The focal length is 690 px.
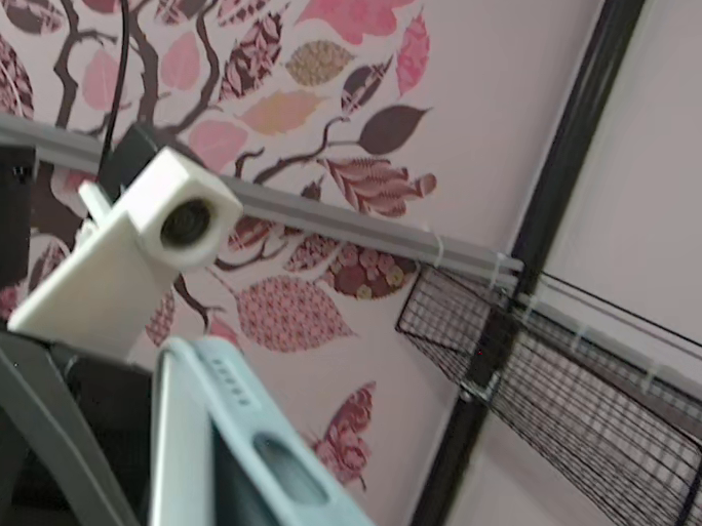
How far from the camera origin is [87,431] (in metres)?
0.18

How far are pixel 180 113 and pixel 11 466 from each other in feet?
1.86

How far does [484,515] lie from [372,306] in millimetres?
288

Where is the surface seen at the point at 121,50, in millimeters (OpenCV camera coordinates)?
(-233, -202, 650)

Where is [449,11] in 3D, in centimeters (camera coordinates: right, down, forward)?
(10.4, -27.6, 82.3)

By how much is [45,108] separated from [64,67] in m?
0.04

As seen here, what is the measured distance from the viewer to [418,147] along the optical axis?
856 mm

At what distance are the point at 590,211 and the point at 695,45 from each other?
7.88 inches

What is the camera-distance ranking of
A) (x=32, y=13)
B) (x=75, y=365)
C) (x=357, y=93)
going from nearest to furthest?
1. (x=75, y=365)
2. (x=32, y=13)
3. (x=357, y=93)

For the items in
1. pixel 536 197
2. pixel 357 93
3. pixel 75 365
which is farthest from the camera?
pixel 536 197

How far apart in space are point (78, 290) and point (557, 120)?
809 mm

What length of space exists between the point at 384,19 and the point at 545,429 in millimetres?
477

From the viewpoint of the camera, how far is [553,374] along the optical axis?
35.06 inches

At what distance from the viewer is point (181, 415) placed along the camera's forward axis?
0.09 metres

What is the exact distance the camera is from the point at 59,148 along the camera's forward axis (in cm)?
63.6

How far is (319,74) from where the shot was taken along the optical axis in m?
0.77

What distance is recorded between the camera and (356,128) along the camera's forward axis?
81.1cm

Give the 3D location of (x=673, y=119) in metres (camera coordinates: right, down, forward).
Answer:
(0.339, -0.154, 0.853)

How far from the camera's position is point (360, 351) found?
0.90 m

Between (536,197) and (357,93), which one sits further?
(536,197)

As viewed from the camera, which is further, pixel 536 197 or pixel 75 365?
pixel 536 197

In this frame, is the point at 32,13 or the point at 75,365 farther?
the point at 32,13

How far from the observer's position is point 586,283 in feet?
2.96
